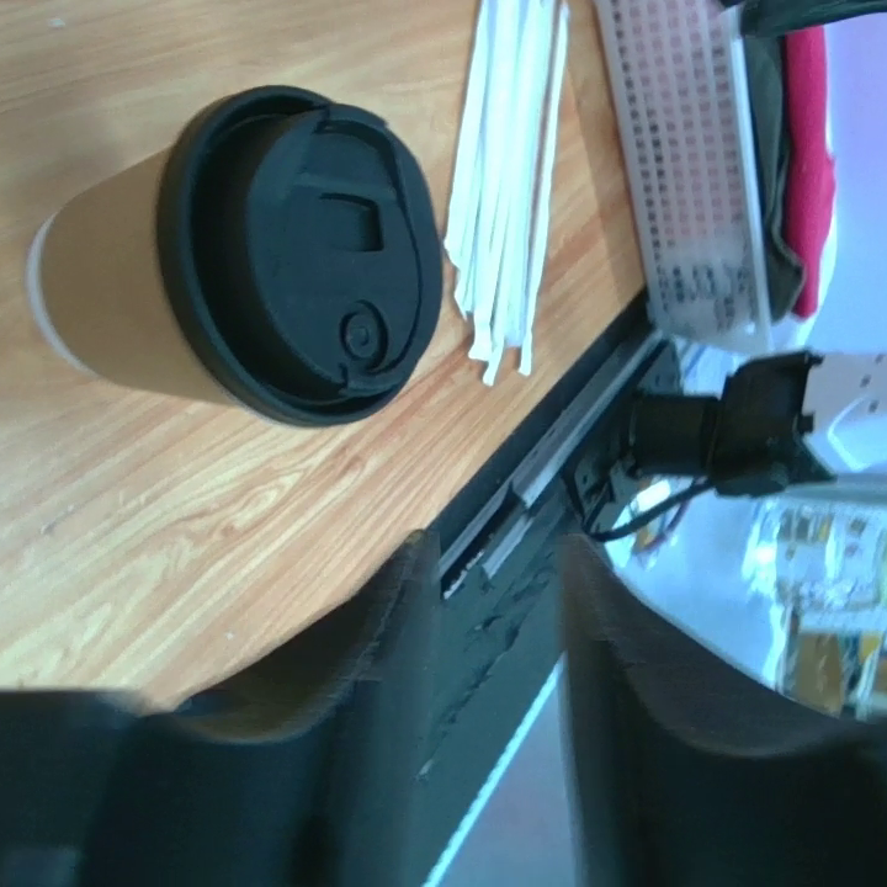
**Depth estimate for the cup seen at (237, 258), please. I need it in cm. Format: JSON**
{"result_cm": 18.3}

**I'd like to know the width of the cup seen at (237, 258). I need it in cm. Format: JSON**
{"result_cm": 11.3}

